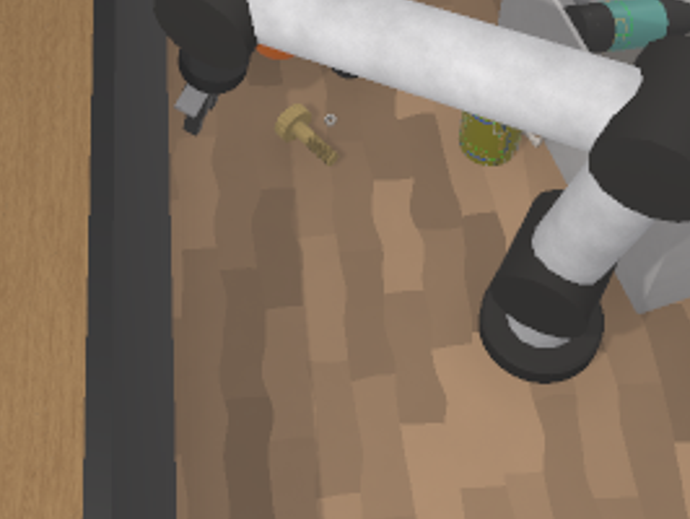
(1) Check whether the distance from the camera to the bolt @ column 304, row 133 exceeds 60 centimetres. Answer yes or no.
Solution: Yes
(2) What's the depth of the bottle @ column 642, row 22 in this frame? No need to be exact. Spell it out.
Solution: One hundred forty-three centimetres
(3) What is the depth value of the spot at column 483, row 138? No need to be exact. Spell it out.
Solution: One hundred forty-five centimetres
(4) Which is nearer in depth, the spot at column 434, row 203 or the spot at column 73, row 175?
Solution: The spot at column 434, row 203
(5) How far does the spot at column 405, row 406 lie from the point of view of this shot? No need to be exact. Spell it out.
Solution: One hundred thirty-six centimetres
